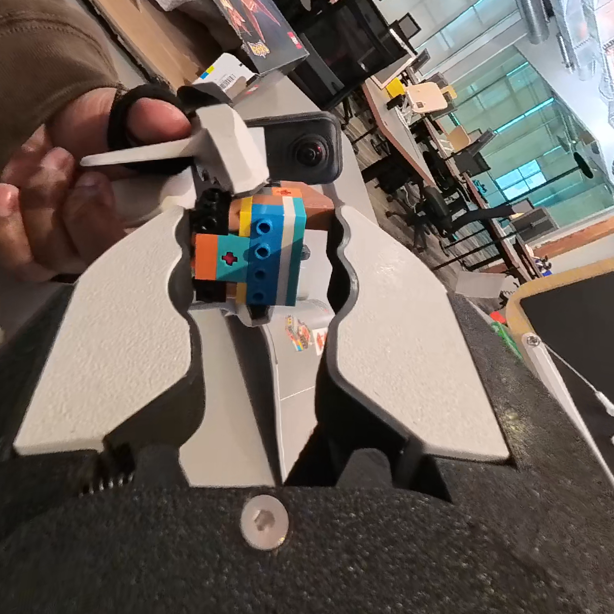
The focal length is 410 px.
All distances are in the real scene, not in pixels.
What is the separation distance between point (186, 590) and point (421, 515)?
0.029 metres

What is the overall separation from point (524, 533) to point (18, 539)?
0.207 feet

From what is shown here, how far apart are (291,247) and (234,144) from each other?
0.037m

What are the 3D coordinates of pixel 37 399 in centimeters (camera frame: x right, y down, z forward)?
(-4.5, 1.4, 6.7)

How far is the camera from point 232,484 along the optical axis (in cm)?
29.6

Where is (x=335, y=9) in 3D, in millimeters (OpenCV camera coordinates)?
(142, -1528, 1873)

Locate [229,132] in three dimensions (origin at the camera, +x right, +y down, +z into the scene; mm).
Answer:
(-26, -58, 123)

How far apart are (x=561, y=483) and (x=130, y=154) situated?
0.134 m

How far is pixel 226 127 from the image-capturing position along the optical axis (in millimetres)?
127

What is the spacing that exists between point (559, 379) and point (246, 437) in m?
0.354

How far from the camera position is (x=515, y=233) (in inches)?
150.92

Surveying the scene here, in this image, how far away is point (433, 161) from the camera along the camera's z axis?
4.794 meters

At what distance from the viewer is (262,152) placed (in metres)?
0.240

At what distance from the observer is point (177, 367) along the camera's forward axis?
74 mm

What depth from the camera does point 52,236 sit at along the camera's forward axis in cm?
16.5

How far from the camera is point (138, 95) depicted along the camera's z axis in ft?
0.469

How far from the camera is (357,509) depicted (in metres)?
0.058
